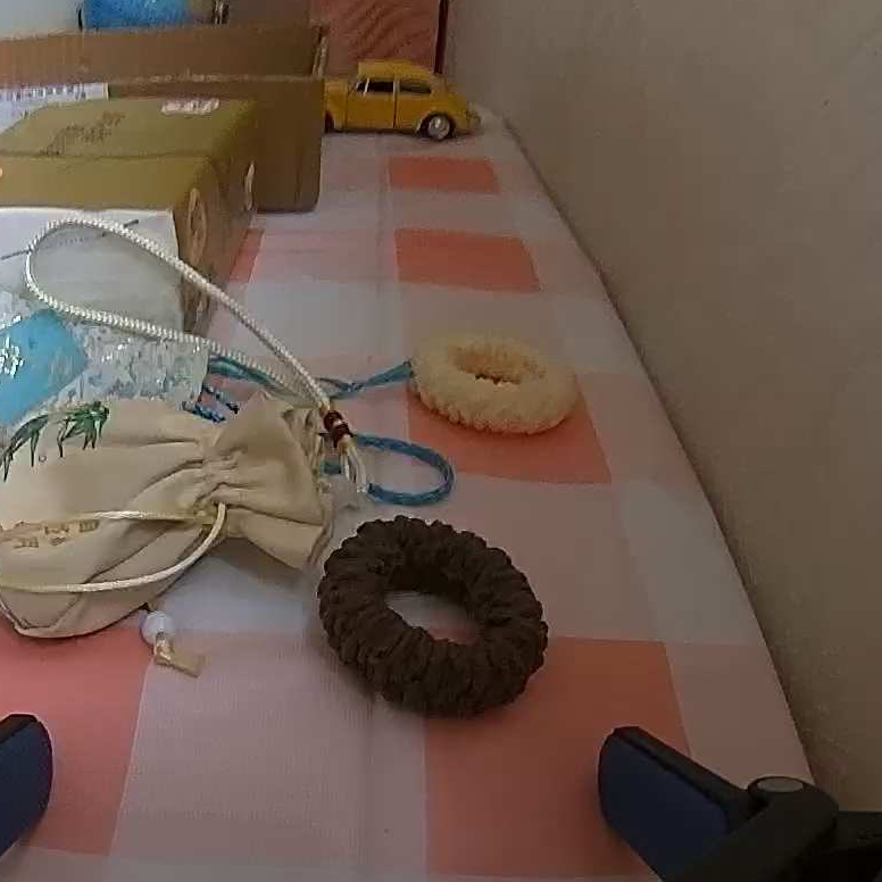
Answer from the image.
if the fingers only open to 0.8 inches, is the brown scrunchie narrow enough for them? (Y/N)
N
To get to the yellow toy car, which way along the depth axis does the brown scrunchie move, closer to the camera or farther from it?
farther
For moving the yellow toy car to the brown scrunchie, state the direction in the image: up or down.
down
